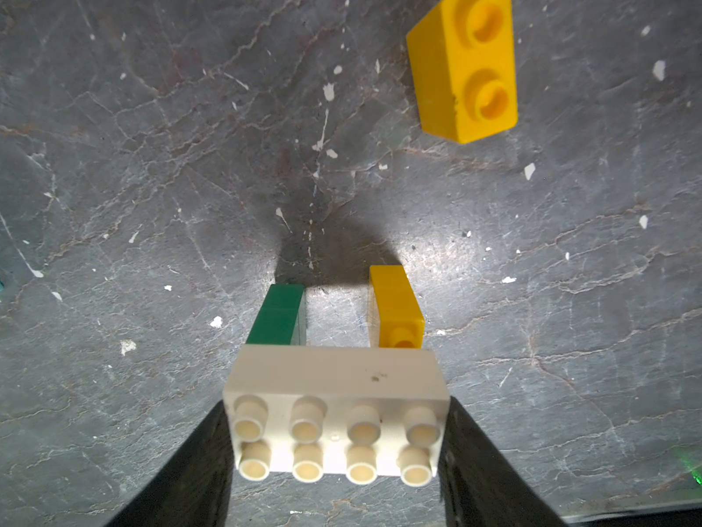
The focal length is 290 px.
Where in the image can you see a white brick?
(335, 374)

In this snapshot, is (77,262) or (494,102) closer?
(494,102)

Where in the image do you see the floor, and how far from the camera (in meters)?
(143, 137), 0.108 meters

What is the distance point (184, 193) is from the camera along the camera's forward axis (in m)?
0.118

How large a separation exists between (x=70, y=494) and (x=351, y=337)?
9.21 inches

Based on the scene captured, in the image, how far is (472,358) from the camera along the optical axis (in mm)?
162

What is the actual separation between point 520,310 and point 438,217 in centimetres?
6.5

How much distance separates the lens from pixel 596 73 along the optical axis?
0.353 ft

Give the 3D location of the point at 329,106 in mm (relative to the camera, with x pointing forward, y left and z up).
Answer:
(107, 8, 55)

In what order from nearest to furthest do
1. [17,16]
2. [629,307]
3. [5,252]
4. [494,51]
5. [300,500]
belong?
1. [494,51]
2. [17,16]
3. [5,252]
4. [629,307]
5. [300,500]

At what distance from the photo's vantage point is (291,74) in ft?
0.334

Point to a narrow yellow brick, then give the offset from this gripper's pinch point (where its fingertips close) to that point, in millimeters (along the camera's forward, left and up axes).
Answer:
[397,301], offset (15, -22, 34)

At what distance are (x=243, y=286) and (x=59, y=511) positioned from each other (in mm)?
238

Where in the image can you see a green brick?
(280, 314)

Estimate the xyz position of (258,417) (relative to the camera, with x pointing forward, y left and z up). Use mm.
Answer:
(76, 24, -37)

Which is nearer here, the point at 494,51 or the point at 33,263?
the point at 494,51

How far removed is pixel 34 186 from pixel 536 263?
0.718ft

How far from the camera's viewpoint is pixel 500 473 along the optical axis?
0.067 m

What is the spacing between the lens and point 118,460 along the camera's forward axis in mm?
188

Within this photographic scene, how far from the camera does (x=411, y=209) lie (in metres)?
0.126

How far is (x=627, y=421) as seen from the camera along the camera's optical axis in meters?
0.189
